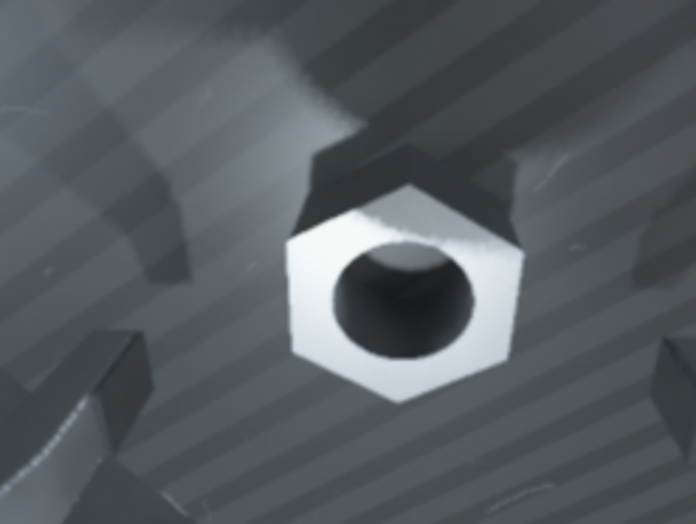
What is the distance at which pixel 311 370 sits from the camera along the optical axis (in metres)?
0.136

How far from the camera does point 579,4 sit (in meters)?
0.090

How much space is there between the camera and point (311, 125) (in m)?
0.106

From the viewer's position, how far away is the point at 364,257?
12.0 centimetres

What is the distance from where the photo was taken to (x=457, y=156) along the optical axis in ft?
0.348

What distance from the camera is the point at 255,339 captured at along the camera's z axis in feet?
0.437

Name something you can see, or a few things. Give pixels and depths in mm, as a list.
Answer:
- nut (404, 325): 115 mm
